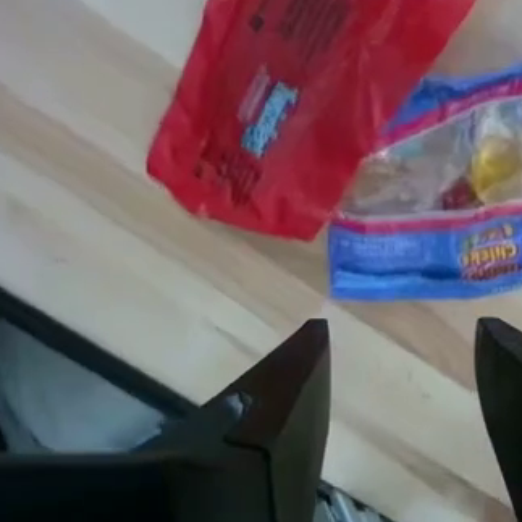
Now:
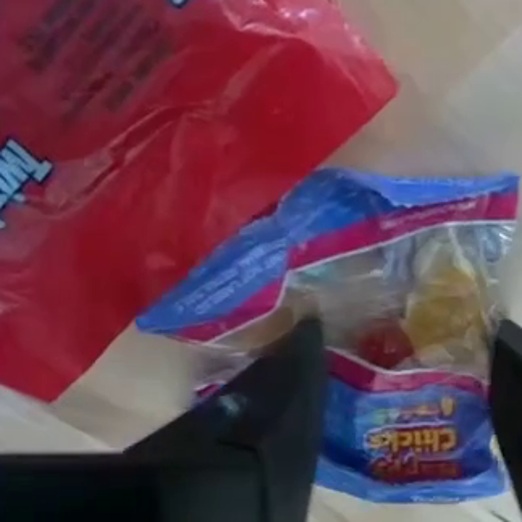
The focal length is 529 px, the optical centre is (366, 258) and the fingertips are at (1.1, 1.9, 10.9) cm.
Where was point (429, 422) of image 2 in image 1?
[497, 242]
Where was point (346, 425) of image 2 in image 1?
[445, 254]
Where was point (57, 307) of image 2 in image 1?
[309, 180]
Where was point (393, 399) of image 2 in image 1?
[474, 230]
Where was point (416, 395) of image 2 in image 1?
[487, 224]
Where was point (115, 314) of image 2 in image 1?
[340, 175]
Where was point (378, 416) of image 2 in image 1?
[465, 243]
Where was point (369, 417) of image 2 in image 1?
[459, 245]
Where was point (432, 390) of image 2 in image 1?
[497, 219]
